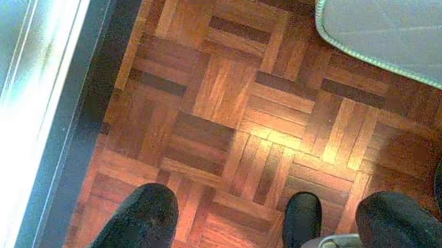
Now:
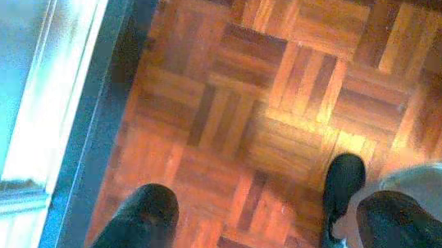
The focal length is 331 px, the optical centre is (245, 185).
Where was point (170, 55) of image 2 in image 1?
[123, 141]
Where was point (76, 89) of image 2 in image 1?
[25, 186]
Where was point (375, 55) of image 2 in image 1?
[319, 145]
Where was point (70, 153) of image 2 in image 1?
[20, 244]
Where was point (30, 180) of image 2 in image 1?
out of view
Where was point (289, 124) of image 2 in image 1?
[238, 209]
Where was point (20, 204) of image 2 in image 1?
out of view
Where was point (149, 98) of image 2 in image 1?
[103, 182]
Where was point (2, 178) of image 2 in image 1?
out of view
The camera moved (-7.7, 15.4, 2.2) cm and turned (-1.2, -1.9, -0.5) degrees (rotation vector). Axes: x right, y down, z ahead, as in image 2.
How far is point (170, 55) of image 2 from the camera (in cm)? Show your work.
In image 1: (123, 141)
Lens distortion: small
Without the rotation = (123, 141) rotated by (1.2, 1.9, 0.5) degrees = (135, 133)
Parallax in y = 133 - 55 = 78 px
Pixels from centre = 133 - 185 = -52 px
Depth = (focal length * move down - pixels from centre * move ahead) / parallax = (331 * 15.4 - (-52) * 2.2) / 78 = (5097.4 - (-114.4)) / 78 = 5211.8 / 78 = 66.8 cm
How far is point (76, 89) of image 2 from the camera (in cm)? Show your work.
In image 1: (25, 186)
Lens distortion: small
Without the rotation = (25, 186) rotated by (1.2, 1.9, 0.5) degrees = (40, 177)
Parallax in y = 177 - 89 = 88 px
Pixels from centre = 177 - 185 = -8 px
Depth = (focal length * move down - pixels from centre * move ahead) / parallax = (331 * 15.4 - (-8) * 2.2) / 88 = (5097.4 - (-17.6)) / 88 = 5115 / 88 = 58.1 cm
